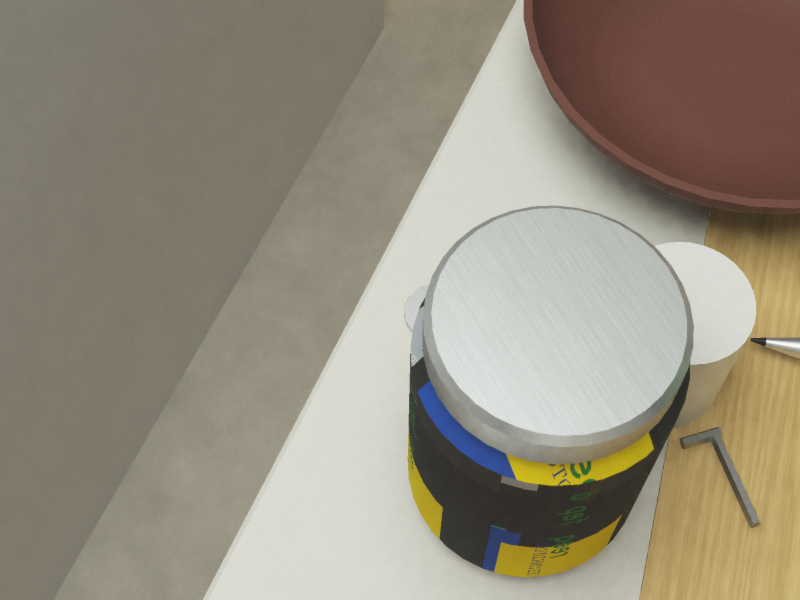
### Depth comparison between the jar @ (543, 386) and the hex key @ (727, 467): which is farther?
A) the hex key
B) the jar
A) the hex key

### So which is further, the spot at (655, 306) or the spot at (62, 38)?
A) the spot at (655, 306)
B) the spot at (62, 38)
B) the spot at (62, 38)

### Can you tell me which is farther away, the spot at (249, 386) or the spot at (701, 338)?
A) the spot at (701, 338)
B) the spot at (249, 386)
B) the spot at (249, 386)

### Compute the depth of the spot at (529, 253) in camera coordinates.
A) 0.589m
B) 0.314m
B) 0.314m

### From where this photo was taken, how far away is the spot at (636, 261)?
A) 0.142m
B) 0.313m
B) 0.313m

